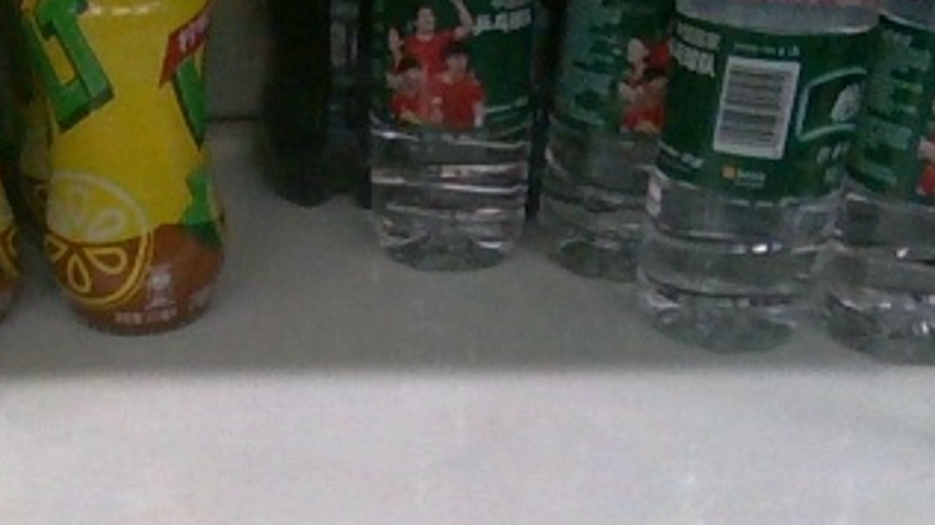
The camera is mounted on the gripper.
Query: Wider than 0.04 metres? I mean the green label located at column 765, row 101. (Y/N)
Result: Y
